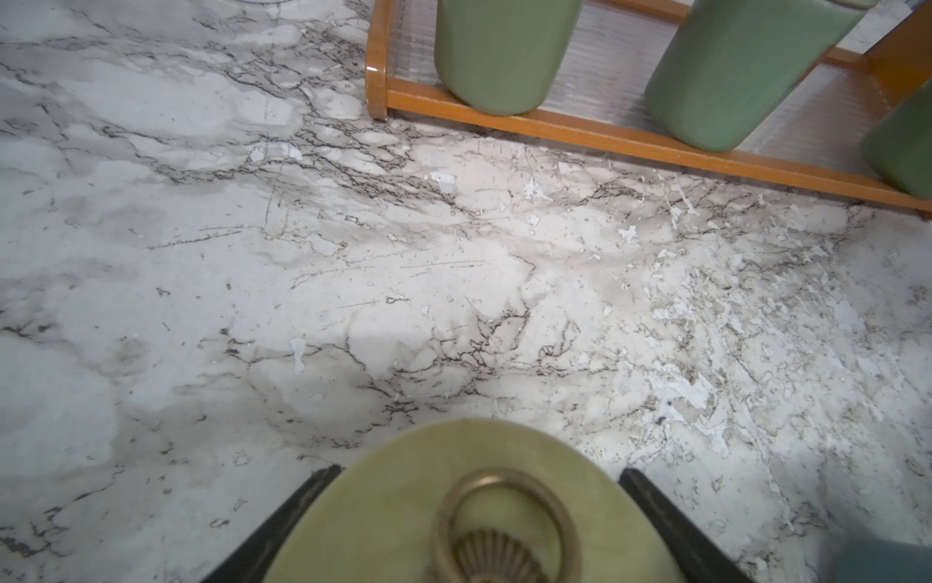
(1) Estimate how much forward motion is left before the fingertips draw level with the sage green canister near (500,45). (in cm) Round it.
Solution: Roughly 13 cm.
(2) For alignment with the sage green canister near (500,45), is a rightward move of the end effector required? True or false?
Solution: true
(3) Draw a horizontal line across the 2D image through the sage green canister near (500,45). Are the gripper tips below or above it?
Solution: Below.
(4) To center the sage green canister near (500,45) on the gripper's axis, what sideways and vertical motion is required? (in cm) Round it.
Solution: Right: 1 cm / up: 12 cm.
